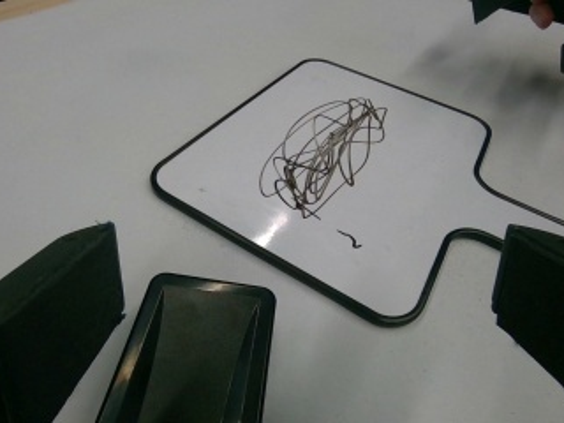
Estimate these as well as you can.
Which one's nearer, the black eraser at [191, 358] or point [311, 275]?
the black eraser at [191, 358]

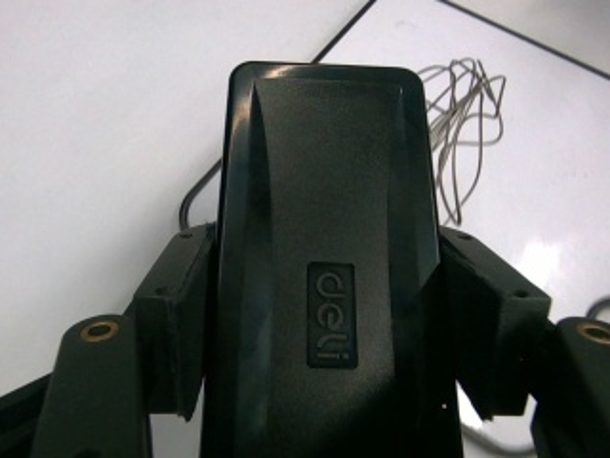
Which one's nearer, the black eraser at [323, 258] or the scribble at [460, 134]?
the black eraser

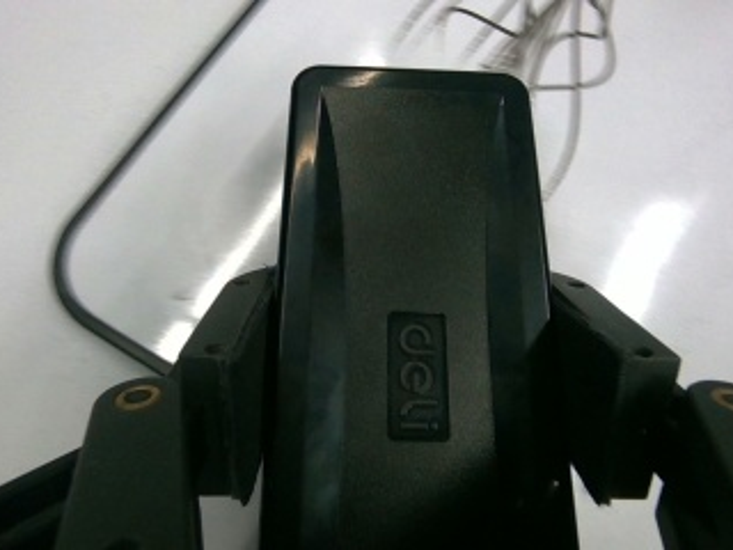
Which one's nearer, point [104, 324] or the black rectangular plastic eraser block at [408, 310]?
the black rectangular plastic eraser block at [408, 310]

